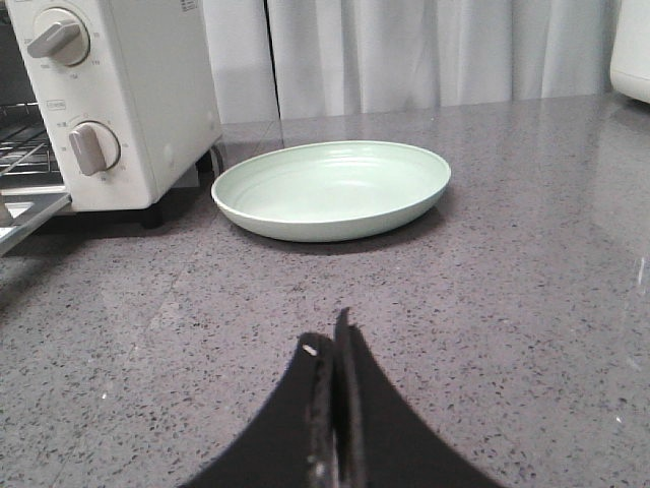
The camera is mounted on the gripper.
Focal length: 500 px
Input: Tell me which of the spot at pixel (310, 185) and the spot at pixel (471, 389) sits nearer to the lens.
Output: The spot at pixel (471, 389).
Input: Length of the straight line joining the spot at pixel (483, 292) and the spot at pixel (110, 434)?
Output: Roughly 0.205 m.
Input: Measure the straight-line distance from the spot at pixel (621, 248) to the spot at pixel (94, 251).
Output: Roughly 0.370 m.
Input: Any idea how far the spot at pixel (566, 197) is from the spot at pixel (310, 185)?
Output: Roughly 0.215 m.
Input: I'm checking: the spot at pixel (621, 248) further than 0.4 m from the camera? Yes or no?
Output: No.
